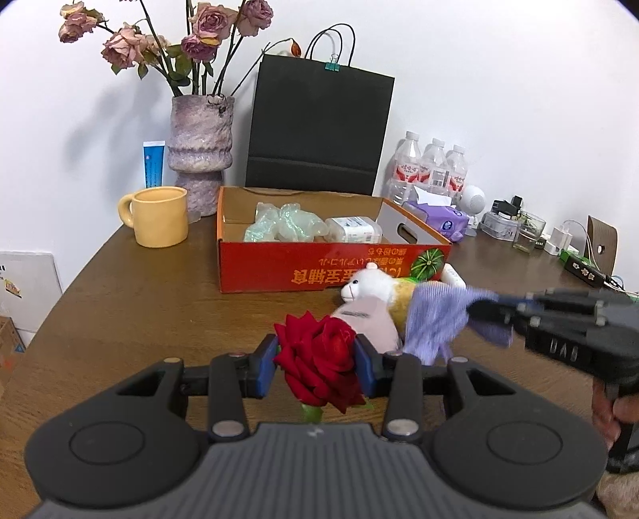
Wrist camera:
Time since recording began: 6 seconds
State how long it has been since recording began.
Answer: 6 seconds
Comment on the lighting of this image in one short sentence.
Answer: The scene is brightly and fairly evenly lit.
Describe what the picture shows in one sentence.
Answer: A black gripper is at a red rose over a brown wooden table that holds an open red box, a yellow mug, a vase of dusty pink flowers, a black paper bag and water bottles, while a second black gripper on the right holds a purple cloth.
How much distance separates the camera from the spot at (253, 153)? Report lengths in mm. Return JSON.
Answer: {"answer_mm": 516}
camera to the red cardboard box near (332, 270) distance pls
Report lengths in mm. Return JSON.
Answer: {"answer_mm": 375}
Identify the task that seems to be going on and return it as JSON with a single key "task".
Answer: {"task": "handling a red artificial-looking rose with a gripper at a cluttered table"}
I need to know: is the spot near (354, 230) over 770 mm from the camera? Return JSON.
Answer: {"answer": false}
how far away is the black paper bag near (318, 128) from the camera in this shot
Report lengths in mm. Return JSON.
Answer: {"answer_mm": 515}
